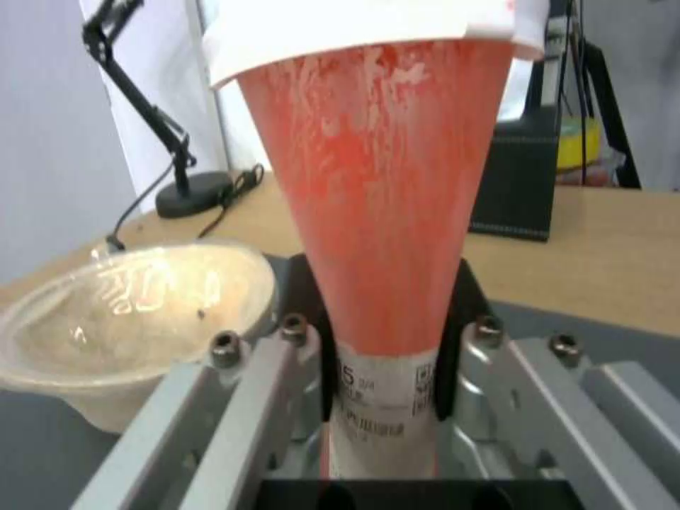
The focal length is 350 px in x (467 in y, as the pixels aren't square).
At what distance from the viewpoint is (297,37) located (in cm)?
5.9

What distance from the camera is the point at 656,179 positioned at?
85.16 inches

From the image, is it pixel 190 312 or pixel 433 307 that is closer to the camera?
pixel 433 307

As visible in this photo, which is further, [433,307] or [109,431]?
[109,431]

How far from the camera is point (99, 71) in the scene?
0.926 m

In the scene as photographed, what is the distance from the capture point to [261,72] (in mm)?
67

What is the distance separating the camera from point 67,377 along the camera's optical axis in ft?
0.591

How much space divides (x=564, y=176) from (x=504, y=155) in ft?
1.358

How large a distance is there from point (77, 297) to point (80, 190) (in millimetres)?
812

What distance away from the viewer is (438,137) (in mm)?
65

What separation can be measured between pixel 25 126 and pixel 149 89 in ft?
0.949

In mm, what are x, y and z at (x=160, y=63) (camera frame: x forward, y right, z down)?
(800, -423, -334)

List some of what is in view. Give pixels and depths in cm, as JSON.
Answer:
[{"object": "cup", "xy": [382, 184], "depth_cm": 6.8}]

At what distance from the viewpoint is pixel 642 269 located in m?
0.321

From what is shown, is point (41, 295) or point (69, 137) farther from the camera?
point (69, 137)

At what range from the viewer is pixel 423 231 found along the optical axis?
0.073m

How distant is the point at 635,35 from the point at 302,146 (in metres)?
2.793

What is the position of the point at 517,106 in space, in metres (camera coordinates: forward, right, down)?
(0.416, 0.215, -0.134)
